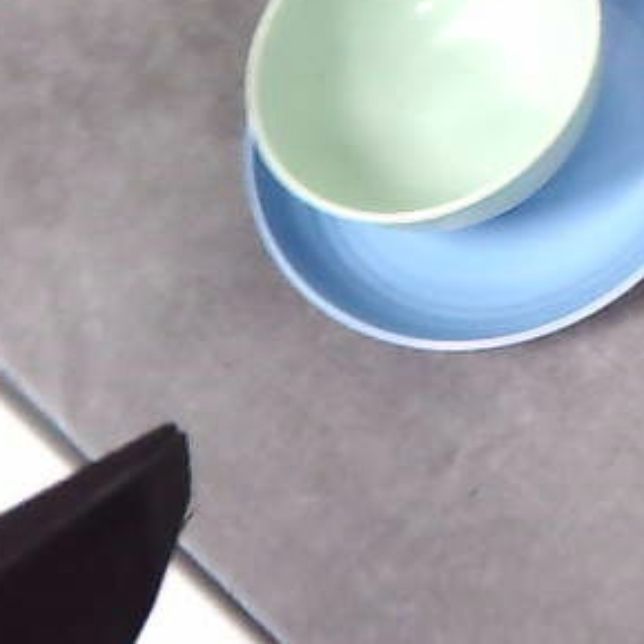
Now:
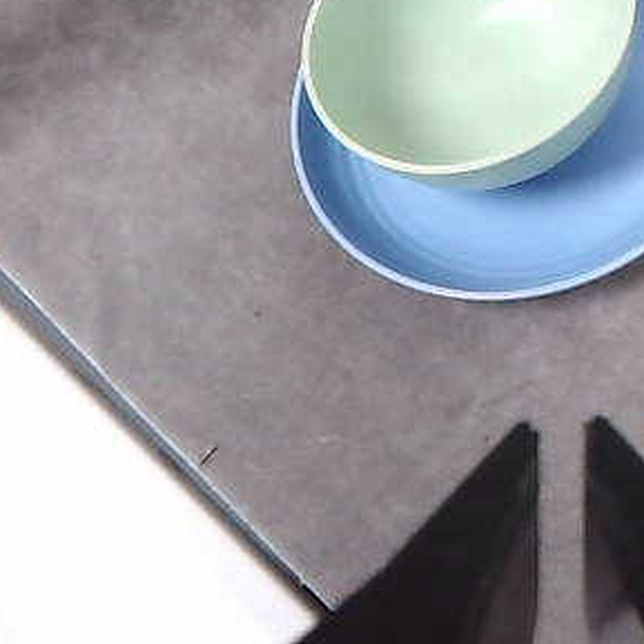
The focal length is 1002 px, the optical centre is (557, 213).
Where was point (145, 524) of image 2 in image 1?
hidden
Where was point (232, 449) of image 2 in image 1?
[211, 513]
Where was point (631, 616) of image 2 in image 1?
on the gripper
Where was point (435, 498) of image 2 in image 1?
[423, 561]
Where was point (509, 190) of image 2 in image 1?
[482, 226]
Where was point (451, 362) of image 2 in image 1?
[432, 412]
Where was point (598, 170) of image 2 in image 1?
[575, 195]
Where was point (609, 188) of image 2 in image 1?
[587, 215]
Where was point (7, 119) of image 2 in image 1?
out of view
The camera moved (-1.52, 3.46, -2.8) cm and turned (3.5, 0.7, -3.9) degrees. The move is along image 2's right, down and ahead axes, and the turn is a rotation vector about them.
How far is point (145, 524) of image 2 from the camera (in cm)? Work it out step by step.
Same point in image 1: hidden, so can't triangulate
Depth ≈ 39.5 cm
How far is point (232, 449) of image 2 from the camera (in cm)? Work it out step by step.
Same point in image 1: (211, 513)
Lens distortion: small
With the camera's turn undone = (211, 513) rotated by (-3.5, -0.7, 3.9) degrees = (168, 557)
Shift in y = 557 - 449 = 108 px
Pixels from centre = 557 - 213 = 344 px
Depth = (focal length × move down - pixels from centre × move ahead) / shift = (1002 × 3.46 - 344 × (-2.8)) / 108 = (3466.92 - (-963.2)) / 108 = 4430.12 / 108 = 41.0 cm
